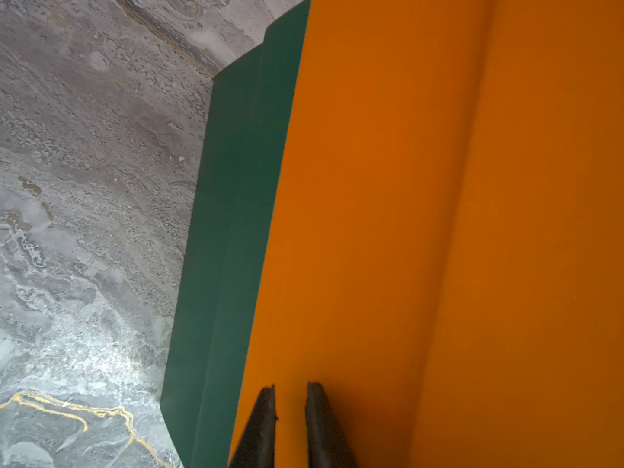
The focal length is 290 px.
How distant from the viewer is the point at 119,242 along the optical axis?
18.9 cm

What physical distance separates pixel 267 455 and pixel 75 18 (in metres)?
0.229

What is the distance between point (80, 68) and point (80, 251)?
0.104 m

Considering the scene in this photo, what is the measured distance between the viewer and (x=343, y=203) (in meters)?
0.095

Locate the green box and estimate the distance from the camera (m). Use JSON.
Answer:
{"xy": [226, 259], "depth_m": 0.160}

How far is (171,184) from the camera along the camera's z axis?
0.676 ft

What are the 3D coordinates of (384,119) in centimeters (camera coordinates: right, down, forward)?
(2.2, -3.2, 8.9)

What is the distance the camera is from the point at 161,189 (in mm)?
202

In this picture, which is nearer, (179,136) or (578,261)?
(578,261)

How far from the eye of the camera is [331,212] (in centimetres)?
9.7

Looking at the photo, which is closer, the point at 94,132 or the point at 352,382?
the point at 352,382

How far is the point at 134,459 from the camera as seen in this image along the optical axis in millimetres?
213

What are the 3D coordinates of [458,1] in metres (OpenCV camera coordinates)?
(0.037, -0.056, 0.077)

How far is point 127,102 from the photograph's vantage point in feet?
0.597

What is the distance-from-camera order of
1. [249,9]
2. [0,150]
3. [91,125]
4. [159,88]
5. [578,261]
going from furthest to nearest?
[249,9], [159,88], [91,125], [0,150], [578,261]

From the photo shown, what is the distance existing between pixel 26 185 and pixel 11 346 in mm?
89

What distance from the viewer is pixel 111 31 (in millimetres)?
172

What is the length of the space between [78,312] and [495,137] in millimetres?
232
